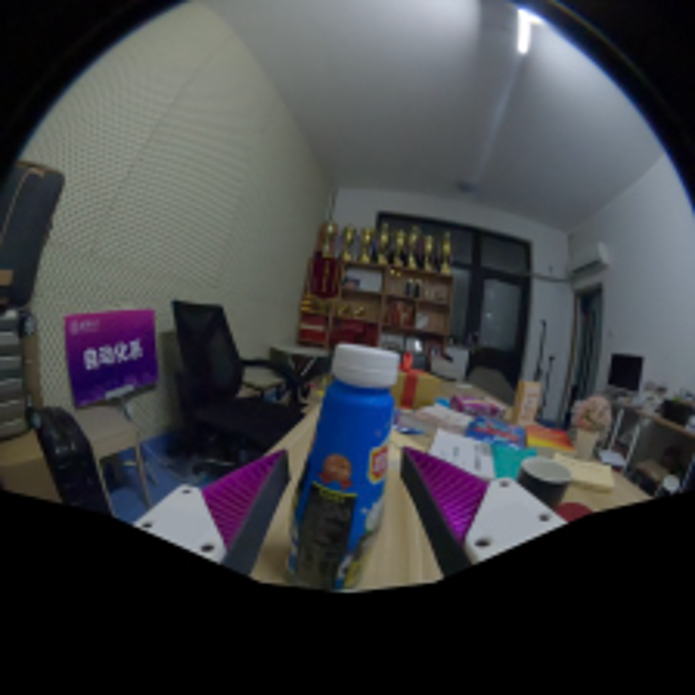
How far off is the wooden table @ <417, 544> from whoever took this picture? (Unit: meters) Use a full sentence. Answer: Along the camera's viewing axis, the wooden table @ <417, 544> is 0.23 meters out.
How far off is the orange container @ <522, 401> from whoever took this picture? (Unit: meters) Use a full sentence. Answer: Along the camera's viewing axis, the orange container @ <522, 401> is 0.74 meters out.
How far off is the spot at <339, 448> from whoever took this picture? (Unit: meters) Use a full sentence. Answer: Along the camera's viewing axis, the spot at <339, 448> is 0.14 meters out.
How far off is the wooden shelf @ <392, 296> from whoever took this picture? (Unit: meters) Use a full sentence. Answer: Along the camera's viewing axis, the wooden shelf @ <392, 296> is 3.34 meters out.
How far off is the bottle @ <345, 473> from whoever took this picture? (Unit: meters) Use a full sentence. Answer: Along the camera's viewing axis, the bottle @ <345, 473> is 0.14 meters out.
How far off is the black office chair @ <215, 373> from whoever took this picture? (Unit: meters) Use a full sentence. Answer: Along the camera's viewing axis, the black office chair @ <215, 373> is 1.37 meters out.
